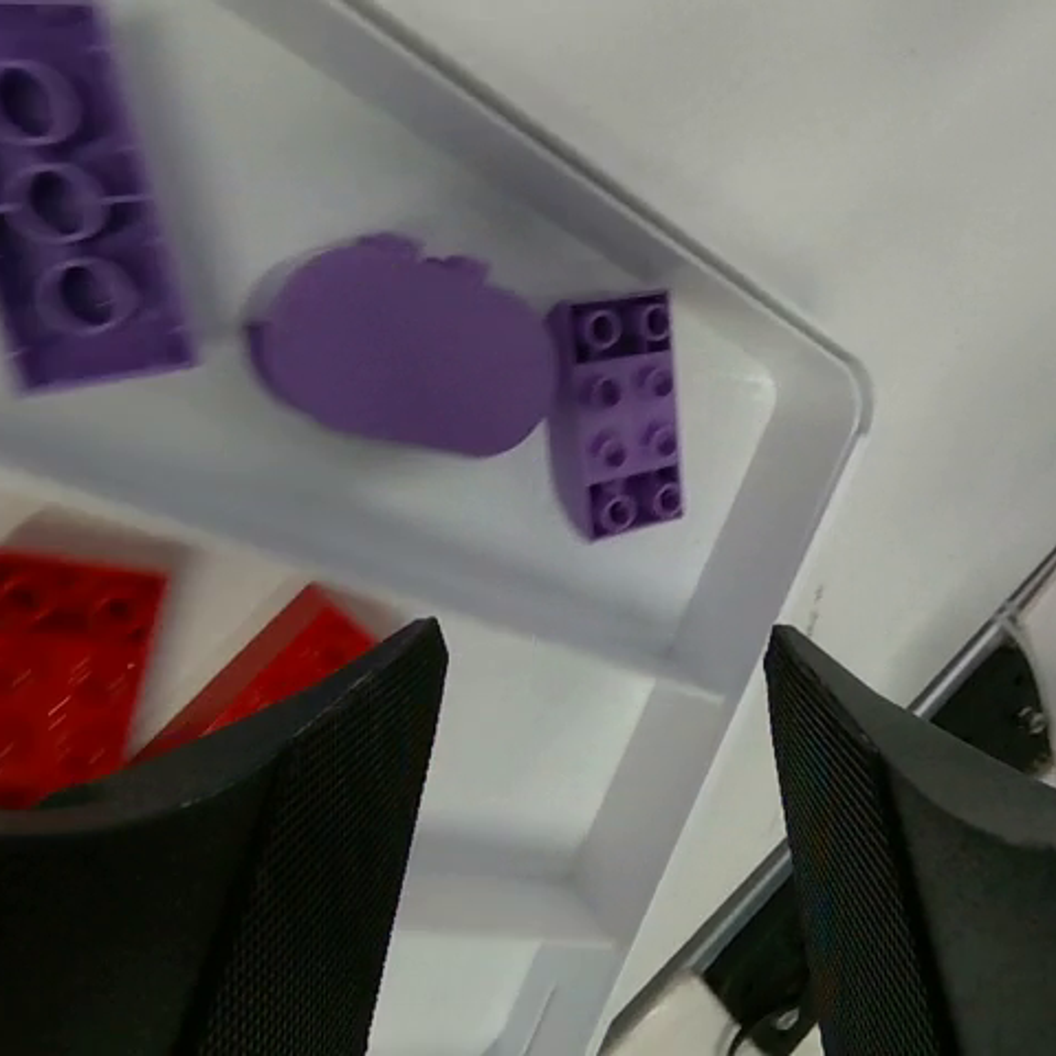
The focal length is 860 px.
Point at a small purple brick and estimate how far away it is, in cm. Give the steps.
Position in the image: (621, 414)
Endpoints: (604, 299), (620, 532)
Apparent span = √((620 - 604)² + (532 - 299)²) = 234 px
Real span ≈ 6.0 cm
Distance = focal length × real span / apparent span = 860 × 6.0 / 234 = 22.1 cm
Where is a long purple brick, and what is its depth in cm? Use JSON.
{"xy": [56, 188], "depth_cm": 14.6}
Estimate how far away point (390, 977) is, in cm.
24.5
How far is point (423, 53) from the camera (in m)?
0.169
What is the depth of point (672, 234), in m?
0.215
